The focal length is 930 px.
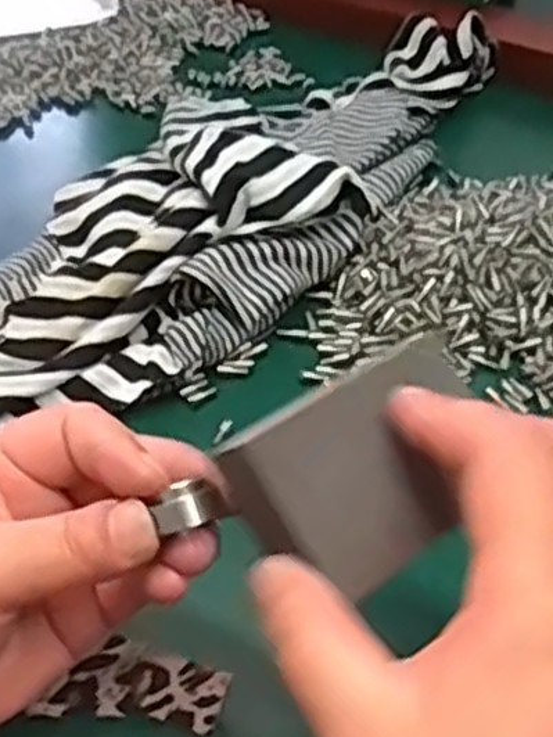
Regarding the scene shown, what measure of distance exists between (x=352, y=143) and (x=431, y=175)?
4.9cm

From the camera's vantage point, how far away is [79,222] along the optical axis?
0.491 m

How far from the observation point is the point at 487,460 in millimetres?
207

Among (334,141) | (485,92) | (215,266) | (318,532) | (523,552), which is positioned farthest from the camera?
(485,92)

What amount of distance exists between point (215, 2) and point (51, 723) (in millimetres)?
529

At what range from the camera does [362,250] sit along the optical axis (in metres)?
0.463

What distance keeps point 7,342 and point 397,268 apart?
18.2cm

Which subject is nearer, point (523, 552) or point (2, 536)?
point (523, 552)

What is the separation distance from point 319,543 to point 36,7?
21.93 inches

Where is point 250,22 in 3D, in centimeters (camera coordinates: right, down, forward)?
(-1.7, -22.5, 66.9)

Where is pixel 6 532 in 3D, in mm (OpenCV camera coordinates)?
(-71, 43, 243)

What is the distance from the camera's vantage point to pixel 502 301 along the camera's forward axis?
439 mm

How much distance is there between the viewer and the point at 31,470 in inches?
10.47

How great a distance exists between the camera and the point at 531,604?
185mm

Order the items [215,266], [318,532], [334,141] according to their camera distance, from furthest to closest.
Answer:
[334,141], [215,266], [318,532]

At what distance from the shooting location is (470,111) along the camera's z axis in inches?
24.35

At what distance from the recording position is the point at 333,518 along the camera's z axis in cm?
23.4

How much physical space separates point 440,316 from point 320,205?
7.5cm

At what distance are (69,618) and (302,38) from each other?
1.616 feet

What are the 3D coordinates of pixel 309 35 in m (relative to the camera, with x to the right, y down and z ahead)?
(0.022, -0.215, 0.663)

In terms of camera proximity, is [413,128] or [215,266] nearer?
[215,266]

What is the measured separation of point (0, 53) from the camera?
0.637m

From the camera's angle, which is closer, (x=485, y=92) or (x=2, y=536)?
(x=2, y=536)
